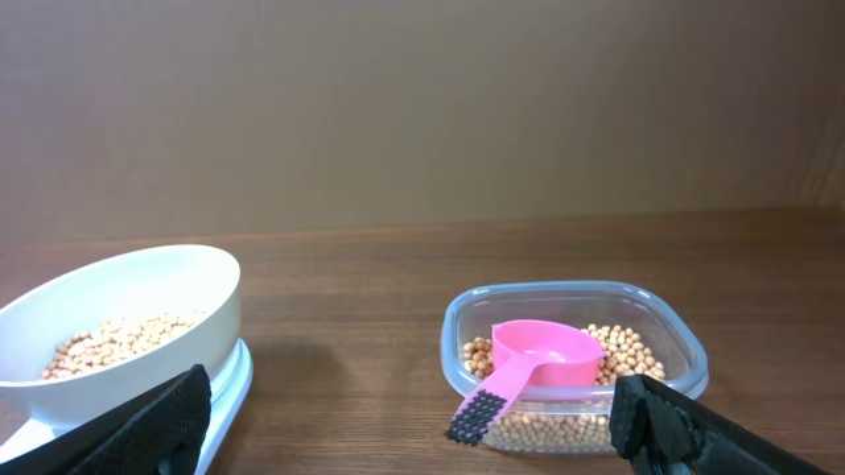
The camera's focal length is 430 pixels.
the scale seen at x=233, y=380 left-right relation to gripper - Left
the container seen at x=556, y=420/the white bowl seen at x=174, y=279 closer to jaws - The container
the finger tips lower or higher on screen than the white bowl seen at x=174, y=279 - Lower
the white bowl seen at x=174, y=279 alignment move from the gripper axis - Left 0.218 m and down 0.120 m
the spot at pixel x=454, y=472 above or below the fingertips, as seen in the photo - Below
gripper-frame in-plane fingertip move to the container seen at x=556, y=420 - Right 0.082 m and down 0.135 m
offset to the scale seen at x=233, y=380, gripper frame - Left 0.145 m, down 0.167 m and forward 0.181 m
